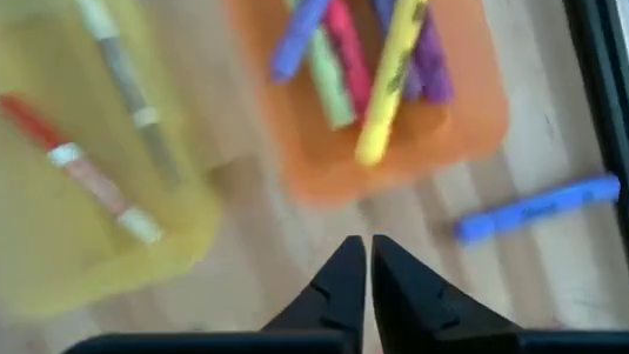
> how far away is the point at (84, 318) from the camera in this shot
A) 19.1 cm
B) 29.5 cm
B)
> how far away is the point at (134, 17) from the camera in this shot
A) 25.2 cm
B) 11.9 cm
A)
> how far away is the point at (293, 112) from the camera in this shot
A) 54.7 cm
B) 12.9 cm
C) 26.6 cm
C)
